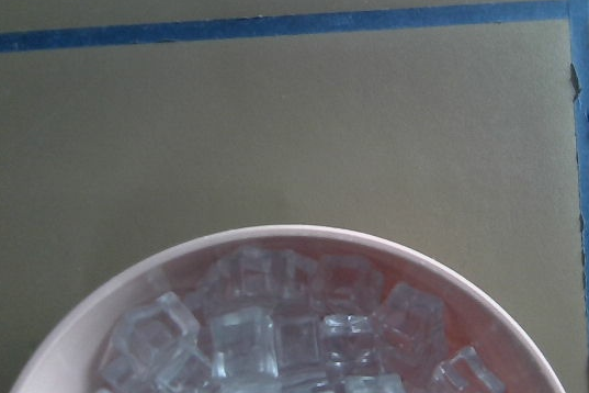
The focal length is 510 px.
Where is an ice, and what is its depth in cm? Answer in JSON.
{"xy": [347, 284], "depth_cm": 21.2}
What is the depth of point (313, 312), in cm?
21.1
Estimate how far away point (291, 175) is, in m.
0.264
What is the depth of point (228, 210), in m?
0.263
